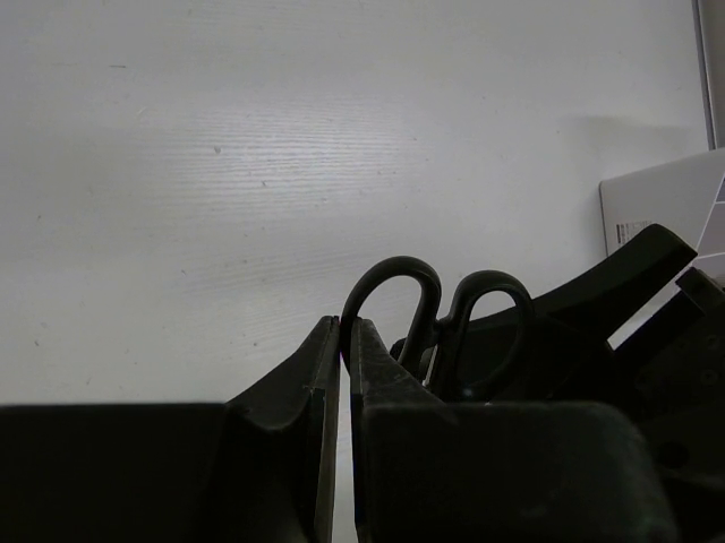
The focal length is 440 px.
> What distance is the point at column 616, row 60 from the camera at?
Somewhere near 51.7 cm.
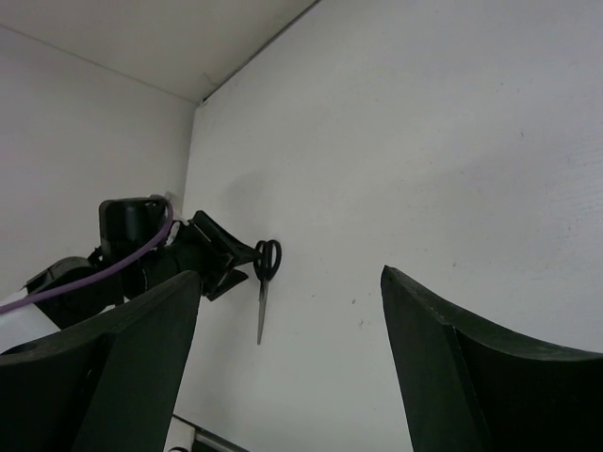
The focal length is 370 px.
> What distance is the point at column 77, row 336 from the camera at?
Somewhere near 8.2 cm.
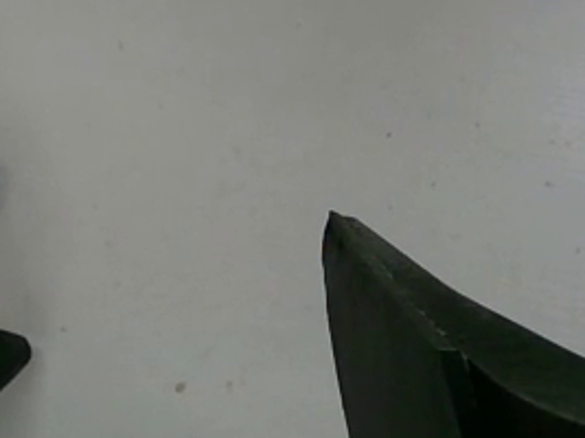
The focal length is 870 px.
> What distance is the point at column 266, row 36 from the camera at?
Somewhere near 41.2 cm.
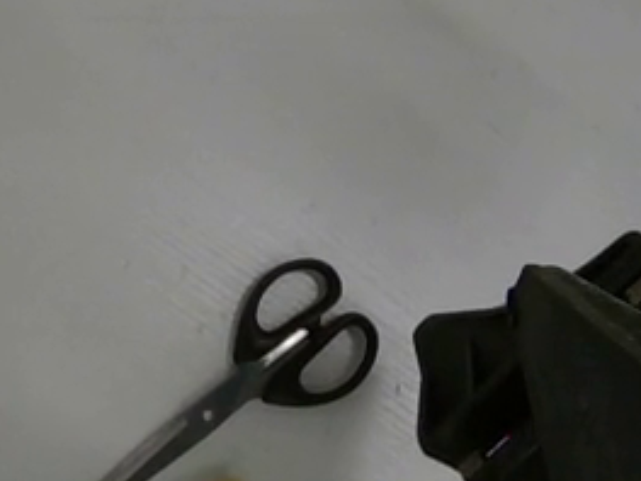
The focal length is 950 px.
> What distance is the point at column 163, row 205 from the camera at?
Somewhere near 41.8 cm.
